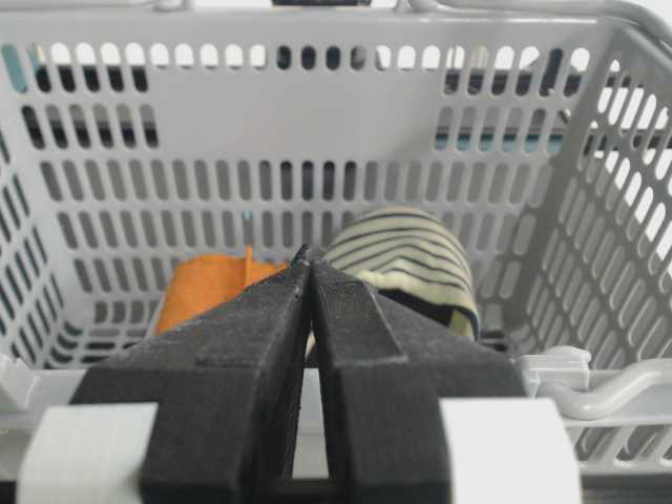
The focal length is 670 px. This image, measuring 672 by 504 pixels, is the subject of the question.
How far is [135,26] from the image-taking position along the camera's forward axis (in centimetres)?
35.8

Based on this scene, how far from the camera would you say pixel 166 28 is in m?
0.360

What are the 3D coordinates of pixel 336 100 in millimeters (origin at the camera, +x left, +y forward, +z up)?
(-7, 399, 88)

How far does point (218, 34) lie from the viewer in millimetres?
364

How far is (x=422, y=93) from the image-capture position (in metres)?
0.398

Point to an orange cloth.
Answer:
(211, 289)

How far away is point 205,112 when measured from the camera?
399 mm

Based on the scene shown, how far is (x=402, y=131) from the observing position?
0.415 m

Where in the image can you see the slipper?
(410, 257)

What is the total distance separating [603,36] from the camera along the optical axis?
37.3 cm

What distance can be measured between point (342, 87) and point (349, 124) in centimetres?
2.6

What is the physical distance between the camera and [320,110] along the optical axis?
403 millimetres

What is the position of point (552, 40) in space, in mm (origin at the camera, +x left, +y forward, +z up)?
(-128, 374, 116)
